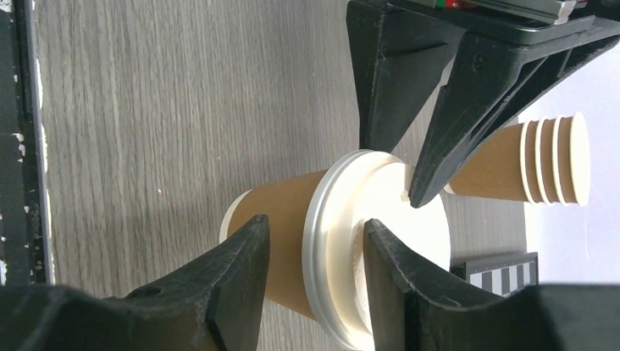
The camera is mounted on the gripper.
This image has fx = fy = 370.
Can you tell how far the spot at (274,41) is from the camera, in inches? 9.8 in.
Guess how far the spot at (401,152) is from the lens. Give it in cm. Somewhere near 35.4 cm.
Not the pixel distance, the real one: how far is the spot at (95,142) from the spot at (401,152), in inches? Roughly 10.4 in.
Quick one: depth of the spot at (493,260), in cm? Roughly 46.4 cm from the viewpoint.
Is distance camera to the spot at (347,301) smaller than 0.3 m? yes
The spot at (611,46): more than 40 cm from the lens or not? no
